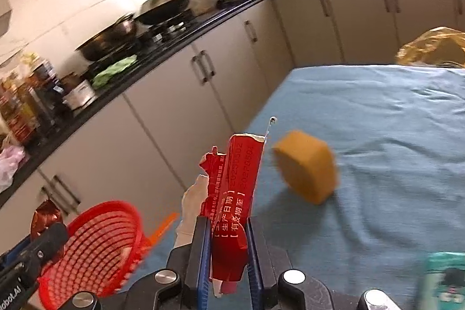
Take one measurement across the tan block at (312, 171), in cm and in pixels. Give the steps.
True size ~ 7.7 cm
Edges: (285, 135), (331, 196)
Size in pixels = sqrt((331 - 285)**2 + (196 - 135)**2) = 76 px
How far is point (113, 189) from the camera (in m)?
0.894
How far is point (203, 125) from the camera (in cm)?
118.8
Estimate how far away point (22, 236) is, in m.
0.642
